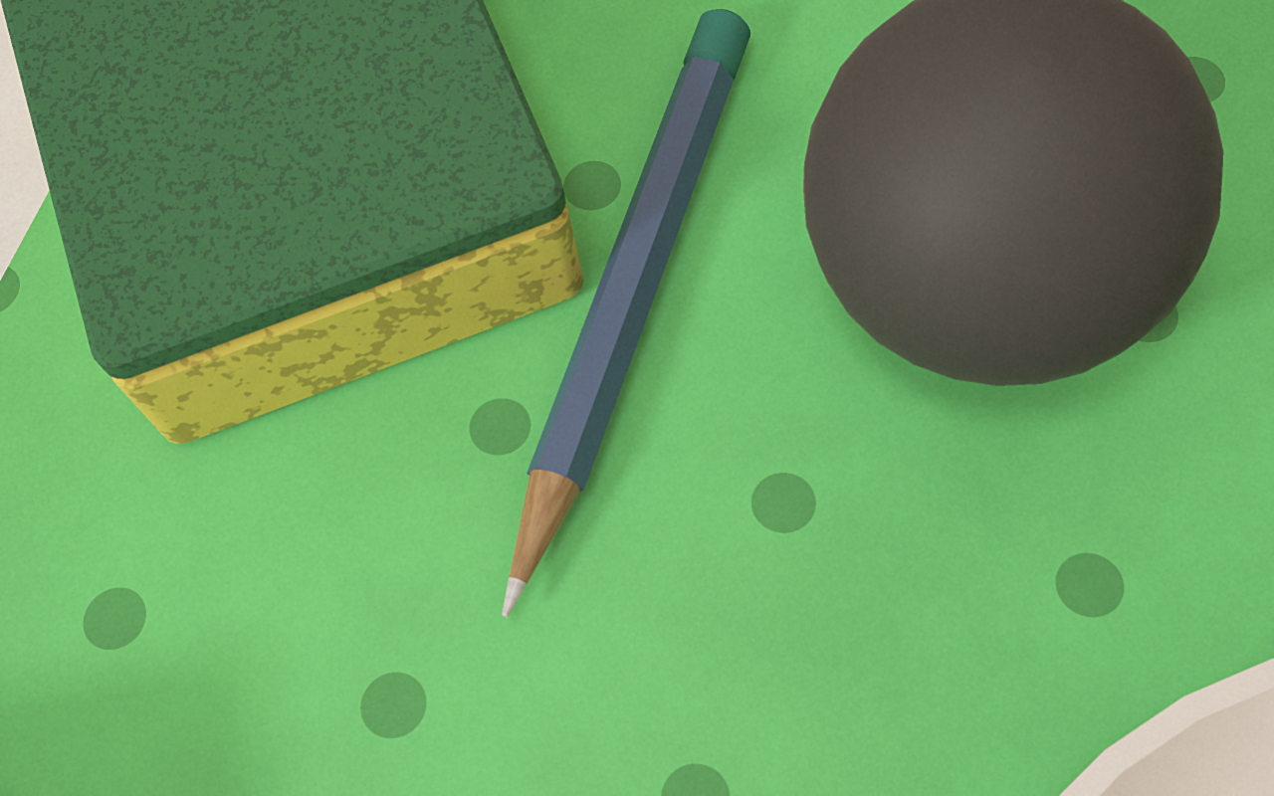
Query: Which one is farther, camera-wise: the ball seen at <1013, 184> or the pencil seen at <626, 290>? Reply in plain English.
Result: The pencil is the farther one.
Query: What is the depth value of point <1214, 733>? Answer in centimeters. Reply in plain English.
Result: I'd say 18.0 centimeters.
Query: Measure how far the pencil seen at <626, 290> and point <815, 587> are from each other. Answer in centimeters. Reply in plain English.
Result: Looks like 5.3 centimeters.
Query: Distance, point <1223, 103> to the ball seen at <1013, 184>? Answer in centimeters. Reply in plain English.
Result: roughly 8.4 centimeters
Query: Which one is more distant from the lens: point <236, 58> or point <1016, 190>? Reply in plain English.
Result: Point <236, 58>, by depth.
